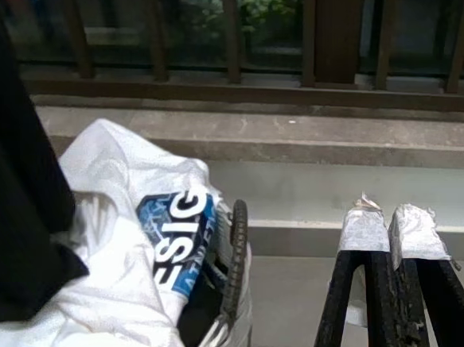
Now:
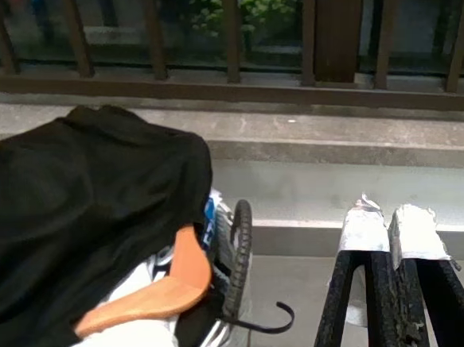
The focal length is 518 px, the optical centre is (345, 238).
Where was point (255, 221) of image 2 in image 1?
[254, 222]
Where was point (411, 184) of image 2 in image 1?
[411, 185]
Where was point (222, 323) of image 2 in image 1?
[220, 323]
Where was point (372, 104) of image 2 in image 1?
[372, 105]
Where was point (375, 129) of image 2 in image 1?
[375, 130]
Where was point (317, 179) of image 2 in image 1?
[317, 180]
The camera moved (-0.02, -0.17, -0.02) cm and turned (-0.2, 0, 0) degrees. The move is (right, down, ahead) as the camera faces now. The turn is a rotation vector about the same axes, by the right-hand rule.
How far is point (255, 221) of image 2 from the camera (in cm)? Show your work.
Same point in image 1: (254, 222)
Lens distortion: small
Corrected for the turn = (254, 222) rotated by (0.2, 0, 0) degrees = (254, 220)
Parallax in x = 254 - 255 = -1 px, too small to triangulate
Depth ≈ 97.1 cm
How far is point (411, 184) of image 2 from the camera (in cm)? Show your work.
Same point in image 1: (411, 185)
Lens distortion: small
Corrected for the turn = (411, 185) rotated by (0.2, 0, 0) degrees = (411, 183)
Parallax in y = 183 - 184 = -1 px, too small to triangulate
Depth ≈ 92.3 cm
